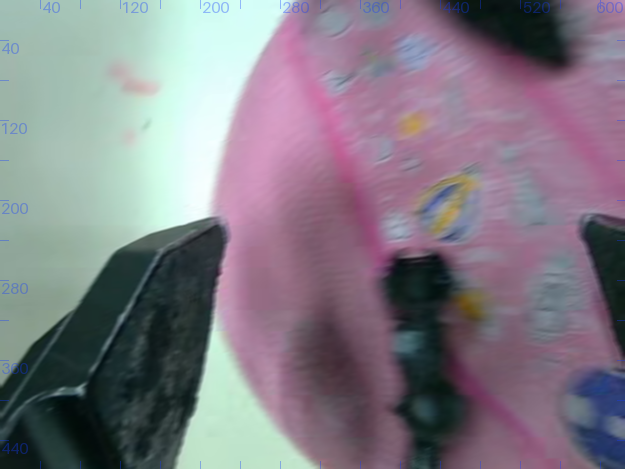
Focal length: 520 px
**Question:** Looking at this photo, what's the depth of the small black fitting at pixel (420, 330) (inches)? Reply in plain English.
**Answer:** The camera sees the small black fitting at pixel (420, 330) at a depth of 4.4 in.

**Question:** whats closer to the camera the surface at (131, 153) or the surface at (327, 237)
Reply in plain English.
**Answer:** Of the two, the surface at (131, 153) and the surface at (327, 237), the one nearest the camera is the surface at (327, 237).

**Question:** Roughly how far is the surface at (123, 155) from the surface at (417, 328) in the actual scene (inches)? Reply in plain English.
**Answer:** A straight line from the surface at (123, 155) to the surface at (417, 328) would be 6.3 in long.

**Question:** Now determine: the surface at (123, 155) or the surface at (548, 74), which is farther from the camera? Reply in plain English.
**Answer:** Of the surface at (123, 155) and the surface at (548, 74), the one sitting further away is the surface at (123, 155).

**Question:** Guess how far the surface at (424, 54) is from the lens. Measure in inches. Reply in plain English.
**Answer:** The surface at (424, 54) is at a depth of 4.8 in.

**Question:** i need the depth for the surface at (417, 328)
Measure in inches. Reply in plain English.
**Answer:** The z-distance from the camera to the surface at (417, 328) is 4.4 in.

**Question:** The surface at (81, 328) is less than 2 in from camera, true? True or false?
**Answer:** False

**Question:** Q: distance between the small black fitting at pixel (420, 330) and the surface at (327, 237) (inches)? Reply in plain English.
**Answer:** A string stretched from the small black fitting at pixel (420, 330) to the surface at (327, 237) would measure 1.4 in.

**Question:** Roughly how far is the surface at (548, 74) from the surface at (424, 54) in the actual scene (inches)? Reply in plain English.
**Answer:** The segment joining the surface at (548, 74) and the surface at (424, 54) has a length of 1.2 in.

